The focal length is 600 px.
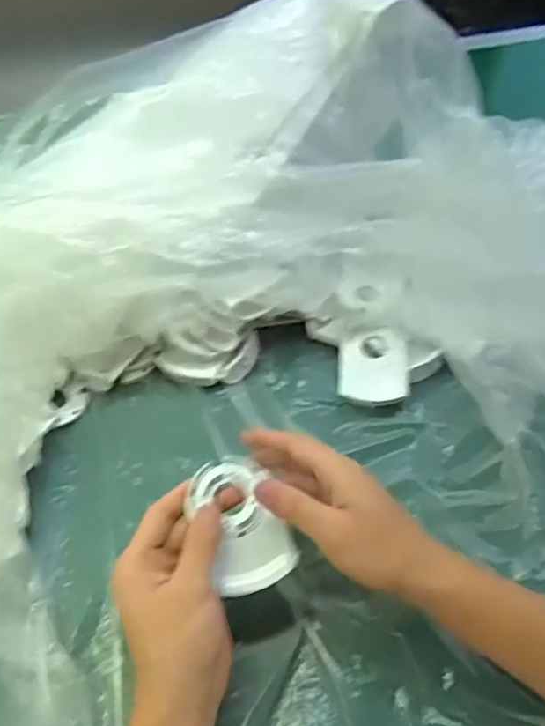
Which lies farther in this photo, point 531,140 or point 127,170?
point 531,140

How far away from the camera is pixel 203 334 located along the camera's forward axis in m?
0.52

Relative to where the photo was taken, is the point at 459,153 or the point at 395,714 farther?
the point at 459,153

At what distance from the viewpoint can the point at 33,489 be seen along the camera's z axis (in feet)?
1.53

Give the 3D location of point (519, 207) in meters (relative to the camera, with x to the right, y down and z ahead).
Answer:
(0.204, -0.123, 0.501)

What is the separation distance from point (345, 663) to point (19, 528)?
24.2cm

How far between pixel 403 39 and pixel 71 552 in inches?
19.98

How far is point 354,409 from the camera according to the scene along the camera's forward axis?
519 millimetres

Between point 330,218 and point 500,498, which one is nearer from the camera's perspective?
point 500,498

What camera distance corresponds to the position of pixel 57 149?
1.709 ft

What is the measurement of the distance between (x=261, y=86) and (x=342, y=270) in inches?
6.71

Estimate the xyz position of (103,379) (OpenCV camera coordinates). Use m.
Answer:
(-0.148, 0.019, 0.531)

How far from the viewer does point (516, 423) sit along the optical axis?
17.79 inches

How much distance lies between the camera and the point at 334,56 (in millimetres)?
571

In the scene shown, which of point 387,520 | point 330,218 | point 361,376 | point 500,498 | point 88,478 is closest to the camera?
point 387,520

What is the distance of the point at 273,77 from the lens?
552mm

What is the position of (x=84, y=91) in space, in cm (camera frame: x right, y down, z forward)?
(-16.3, -23.1, 55.6)

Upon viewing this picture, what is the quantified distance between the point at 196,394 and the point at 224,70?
27.1cm

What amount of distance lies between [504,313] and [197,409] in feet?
0.91

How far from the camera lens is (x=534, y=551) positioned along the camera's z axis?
0.41 m

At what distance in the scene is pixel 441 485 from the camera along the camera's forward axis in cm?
45.4

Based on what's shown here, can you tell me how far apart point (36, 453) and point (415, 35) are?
474mm

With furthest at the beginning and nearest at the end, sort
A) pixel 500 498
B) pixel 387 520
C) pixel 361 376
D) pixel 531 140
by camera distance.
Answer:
pixel 531 140, pixel 361 376, pixel 500 498, pixel 387 520
